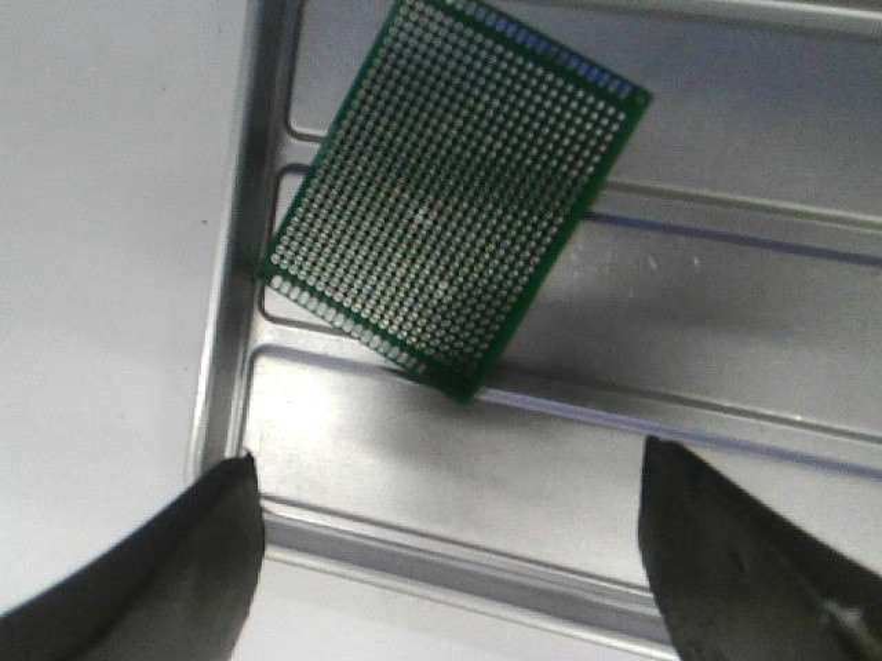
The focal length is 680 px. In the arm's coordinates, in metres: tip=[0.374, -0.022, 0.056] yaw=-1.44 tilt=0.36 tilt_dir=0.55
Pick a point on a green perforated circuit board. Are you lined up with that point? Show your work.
Green perforated circuit board: pixel (473, 143)
Going straight down, the gripper lands at: (481, 442)
Offset right in the image ~ 0.000 m
Offset up in the image ~ 0.070 m
Image right, in the arm's axes = (cos(yaw), sin(yaw)) = (cos(-1.44), sin(-1.44)) = (0.130, -0.991)
Image up, in the arm's axes = (-sin(yaw), cos(yaw)) = (0.991, 0.130)
Move = offset right * image right + offset up * image up = 0.000 * (0.130, -0.991) + 0.070 * (0.991, 0.130) = (0.069, 0.009) m
New position = tip + move = (0.374, -0.022) + (0.069, 0.009) = (0.443, -0.013) m
Distance to move = sqrt(0.069**2 + 0.009**2) = 0.070 m
Lined up (within 0.02 m)? 0.070 >= 0.02, so no
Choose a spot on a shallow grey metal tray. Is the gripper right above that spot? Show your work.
Shallow grey metal tray: pixel (706, 316)
Going straight down, the gripper lands at: (481, 442)
Offset right in the image ~ 0.051 m
Offset up in the image ~ 0.030 m
Image right, in the arm's axes = (cos(yaw), sin(yaw)) = (cos(-1.44), sin(-1.44)) = (0.130, -0.991)
Image up, in the arm's axes = (-sin(yaw), cos(yaw)) = (0.991, 0.130)
Move = offset right * image right + offset up * image up = 0.051 * (0.130, -0.991) + 0.030 * (0.991, 0.130) = (0.036, -0.047) m
New position = tip + move = (0.374, -0.022) + (0.036, -0.047) = (0.410, -0.069) m
Distance to move = sqrt(0.036**2 + (-0.047)**2) = 0.059 m
Lined up (within 0.02 m)? 0.059 >= 0.02, so no
